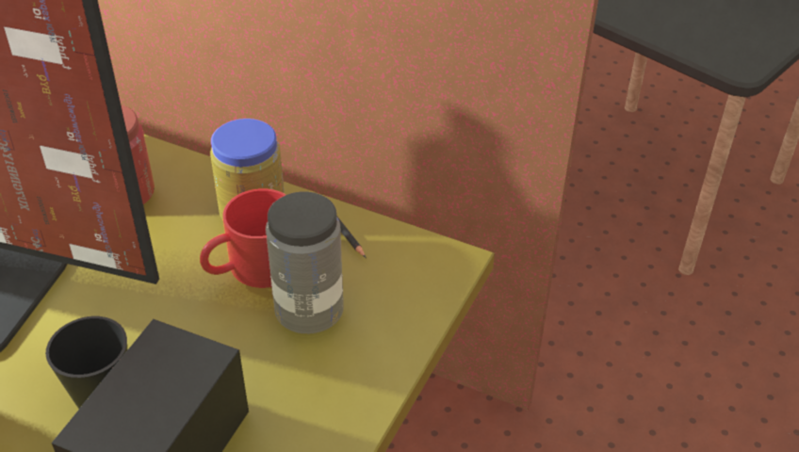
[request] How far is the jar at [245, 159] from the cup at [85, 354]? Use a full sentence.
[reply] The actual distance between the jar at [245, 159] and the cup at [85, 354] is close to 271 millimeters.
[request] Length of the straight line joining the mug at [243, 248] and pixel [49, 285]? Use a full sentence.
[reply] The mug at [243, 248] and pixel [49, 285] are 226 millimeters apart.
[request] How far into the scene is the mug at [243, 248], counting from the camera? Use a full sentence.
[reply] The distance between the lens and the mug at [243, 248] is 1086 millimeters.
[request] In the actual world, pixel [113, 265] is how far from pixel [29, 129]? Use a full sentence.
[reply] A string stretched from pixel [113, 265] to pixel [29, 129] would measure 167 millimeters.
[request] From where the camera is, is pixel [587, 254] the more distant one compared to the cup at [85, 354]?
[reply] Yes
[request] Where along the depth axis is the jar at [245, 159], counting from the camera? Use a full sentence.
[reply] The camera is separated from the jar at [245, 159] by 1115 millimeters.
